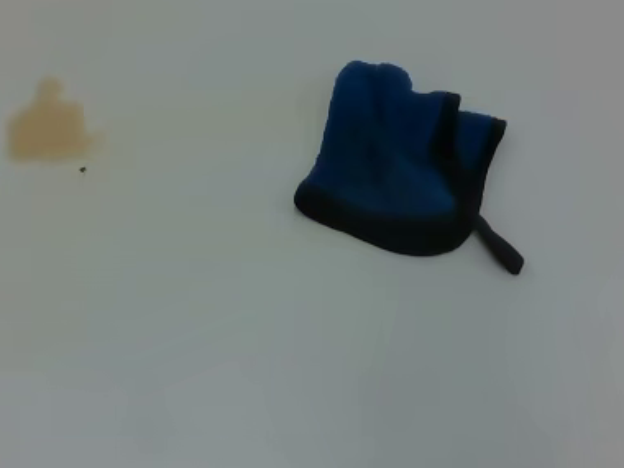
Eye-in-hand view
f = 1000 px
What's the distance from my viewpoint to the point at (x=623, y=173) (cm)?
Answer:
60.7 cm.
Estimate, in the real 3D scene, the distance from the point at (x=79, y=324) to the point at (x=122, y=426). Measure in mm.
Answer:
66 mm.
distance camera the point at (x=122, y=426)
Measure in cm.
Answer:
50.1 cm.
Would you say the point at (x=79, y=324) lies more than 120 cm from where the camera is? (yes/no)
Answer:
No.
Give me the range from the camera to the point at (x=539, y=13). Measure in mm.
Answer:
682 mm.
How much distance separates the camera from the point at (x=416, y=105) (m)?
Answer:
0.608 m.
